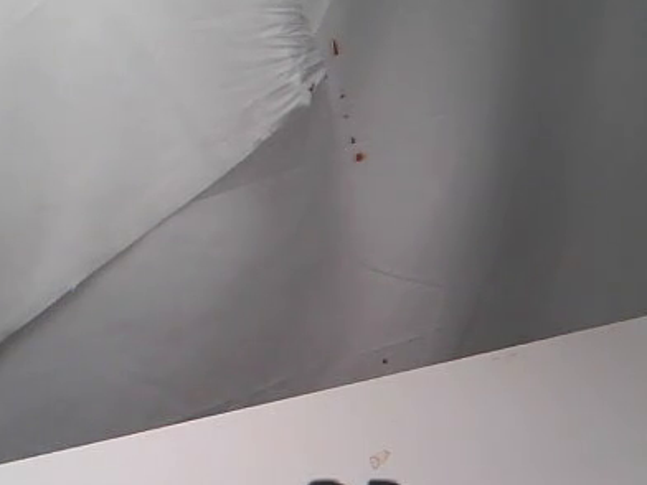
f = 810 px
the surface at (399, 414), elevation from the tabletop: 0 in
